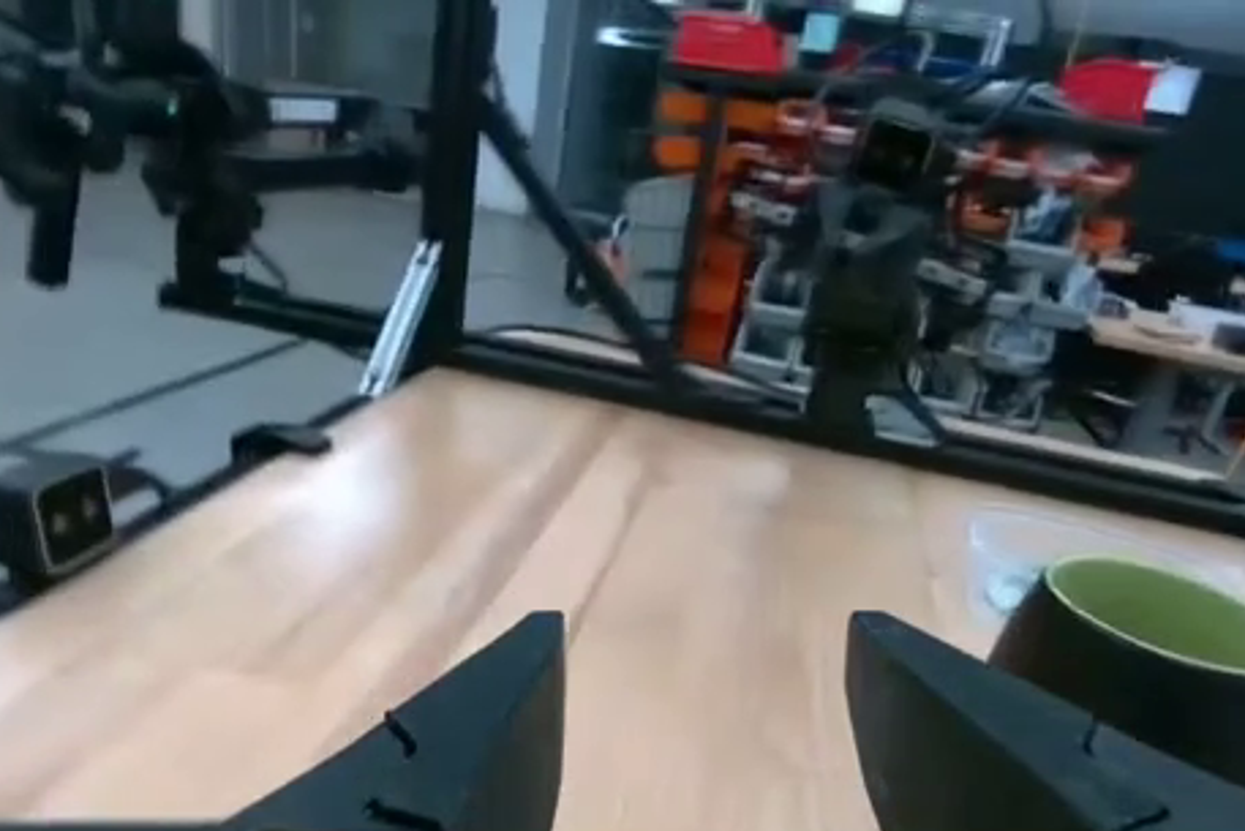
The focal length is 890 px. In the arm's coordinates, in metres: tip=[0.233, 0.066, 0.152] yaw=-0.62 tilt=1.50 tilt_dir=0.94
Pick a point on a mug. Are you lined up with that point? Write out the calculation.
Mug: pixel (1232, 685)
Where the gripper would land if lowered straight down: below the image
Error right in the image ≈ 0.195 m
Error up in the image ≈ 0.133 m
Image right, in the arm's axes = (cos(yaw), sin(yaw)) = (cos(-0.62), sin(-0.62)) = (0.814, -0.581)
Image up, in the arm's axes = (-sin(yaw), cos(yaw)) = (0.581, 0.814)
Move = error right · image right + error up · image up = 0.195 · (0.814, -0.581) + 0.133 · (0.581, 0.814) = (0.236, -0.005) m
Goal = tip + move = (0.233, 0.066) + (0.236, -0.005) = (0.469, 0.061) m
Length of the move = √(0.236² + (-0.005)²) = 0.236 m
Lined up (within 0.02 m)? 0.236 ≥ 0.02, so no
